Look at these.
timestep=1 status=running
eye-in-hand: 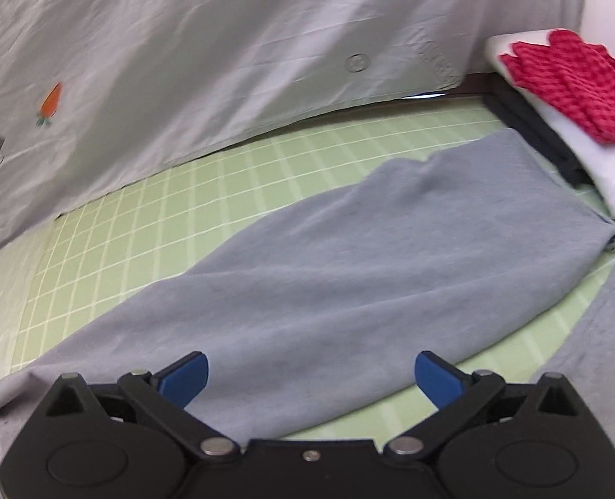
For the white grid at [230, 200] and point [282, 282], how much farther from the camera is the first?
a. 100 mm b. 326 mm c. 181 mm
a
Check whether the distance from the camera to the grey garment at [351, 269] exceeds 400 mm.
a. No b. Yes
a
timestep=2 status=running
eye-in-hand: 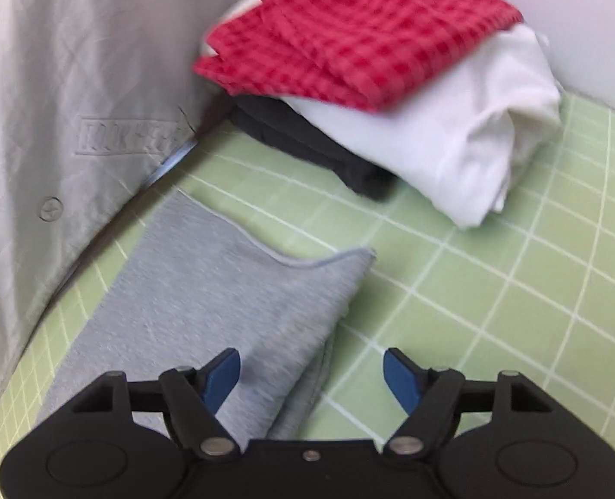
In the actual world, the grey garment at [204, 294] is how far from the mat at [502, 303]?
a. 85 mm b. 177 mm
b
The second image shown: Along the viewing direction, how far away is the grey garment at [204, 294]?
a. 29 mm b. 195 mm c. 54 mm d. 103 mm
b
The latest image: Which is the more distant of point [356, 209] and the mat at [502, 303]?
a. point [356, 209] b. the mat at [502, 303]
a
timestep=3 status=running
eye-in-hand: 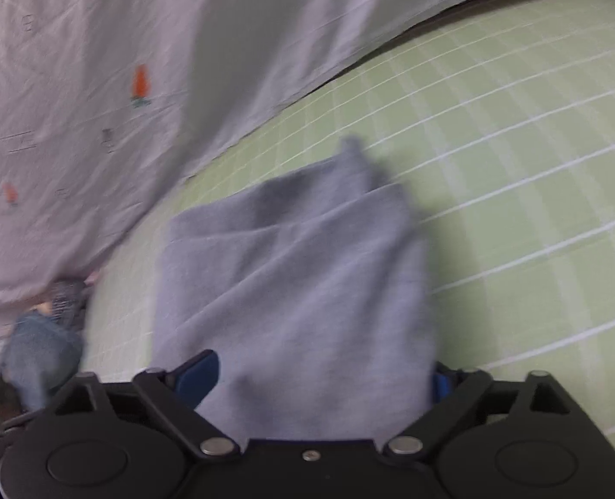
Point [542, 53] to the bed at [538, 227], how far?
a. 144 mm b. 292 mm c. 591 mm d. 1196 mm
a
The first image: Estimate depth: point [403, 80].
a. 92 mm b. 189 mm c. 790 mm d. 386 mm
d
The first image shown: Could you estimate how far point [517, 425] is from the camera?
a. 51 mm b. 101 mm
a
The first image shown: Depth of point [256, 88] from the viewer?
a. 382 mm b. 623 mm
a
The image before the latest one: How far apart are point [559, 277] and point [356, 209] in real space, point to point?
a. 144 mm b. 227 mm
a
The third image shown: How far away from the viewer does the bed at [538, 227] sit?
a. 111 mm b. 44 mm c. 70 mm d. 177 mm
a
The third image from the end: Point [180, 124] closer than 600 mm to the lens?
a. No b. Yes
b
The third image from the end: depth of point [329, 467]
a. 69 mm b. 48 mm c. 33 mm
b
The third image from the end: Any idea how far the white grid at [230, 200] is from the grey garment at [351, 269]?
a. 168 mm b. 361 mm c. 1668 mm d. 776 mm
a
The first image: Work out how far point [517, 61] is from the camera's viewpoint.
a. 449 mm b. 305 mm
b
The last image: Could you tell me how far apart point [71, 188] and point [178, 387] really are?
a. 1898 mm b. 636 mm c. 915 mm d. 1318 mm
b
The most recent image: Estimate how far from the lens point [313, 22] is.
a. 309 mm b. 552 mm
a
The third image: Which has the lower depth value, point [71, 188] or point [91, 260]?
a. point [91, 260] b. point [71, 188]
b
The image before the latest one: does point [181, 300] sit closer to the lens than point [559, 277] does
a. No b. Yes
a
